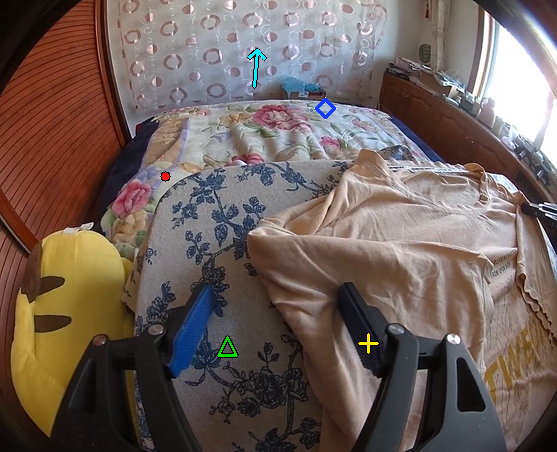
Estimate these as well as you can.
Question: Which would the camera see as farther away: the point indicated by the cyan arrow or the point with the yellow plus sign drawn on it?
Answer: The point indicated by the cyan arrow.

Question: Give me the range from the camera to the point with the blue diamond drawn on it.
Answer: 1022 millimetres.

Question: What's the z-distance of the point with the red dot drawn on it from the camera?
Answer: 510 millimetres.

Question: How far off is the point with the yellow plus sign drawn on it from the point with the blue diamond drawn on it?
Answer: 1216 millimetres.

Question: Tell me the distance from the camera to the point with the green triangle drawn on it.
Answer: 102 millimetres.

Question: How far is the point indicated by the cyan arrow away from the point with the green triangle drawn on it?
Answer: 1872 millimetres.

